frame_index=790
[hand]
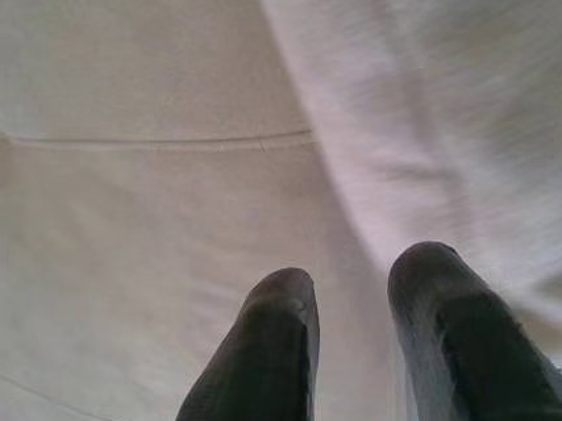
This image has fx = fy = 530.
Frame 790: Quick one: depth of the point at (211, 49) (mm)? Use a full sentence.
The point at (211, 49) is at a depth of 250mm.
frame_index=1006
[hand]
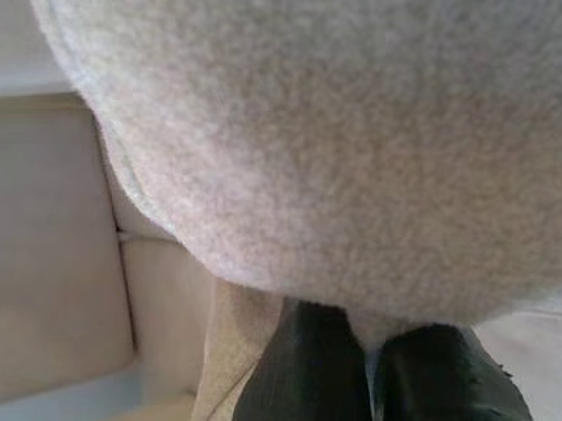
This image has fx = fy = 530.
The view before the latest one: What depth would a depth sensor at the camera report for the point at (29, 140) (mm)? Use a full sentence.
The point at (29, 140) lies at roughly 379mm from the camera.
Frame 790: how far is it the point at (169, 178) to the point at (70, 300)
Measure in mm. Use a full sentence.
A string stretched from the point at (169, 178) to the point at (70, 300) would measure 208mm.
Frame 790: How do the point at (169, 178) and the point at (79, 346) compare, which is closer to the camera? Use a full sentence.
Between the point at (169, 178) and the point at (79, 346), the one closer to the camera is the point at (169, 178).
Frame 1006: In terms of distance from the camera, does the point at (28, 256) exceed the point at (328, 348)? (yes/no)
Yes
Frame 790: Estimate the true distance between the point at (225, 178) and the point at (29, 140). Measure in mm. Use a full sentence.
The actual distance between the point at (225, 178) and the point at (29, 140) is close to 174mm.
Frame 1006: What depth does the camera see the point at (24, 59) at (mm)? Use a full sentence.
The depth of the point at (24, 59) is 648mm.
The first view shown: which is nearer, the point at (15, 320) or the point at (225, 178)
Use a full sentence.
Of the point at (15, 320) and the point at (225, 178), the camera is closer to the point at (225, 178).
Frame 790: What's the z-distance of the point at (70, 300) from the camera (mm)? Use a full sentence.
The point at (70, 300) has a depth from the camera of 459mm.
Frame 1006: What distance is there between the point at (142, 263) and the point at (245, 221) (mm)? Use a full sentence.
The point at (142, 263) and the point at (245, 221) sit about 965mm from each other.
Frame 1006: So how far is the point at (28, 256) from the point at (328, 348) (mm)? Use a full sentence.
The direct distance between the point at (28, 256) and the point at (328, 348) works out to 1001mm.
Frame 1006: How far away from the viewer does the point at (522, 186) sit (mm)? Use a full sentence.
In camera coordinates, the point at (522, 186) has a depth of 54mm.
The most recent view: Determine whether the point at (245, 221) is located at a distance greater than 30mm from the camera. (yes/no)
Yes
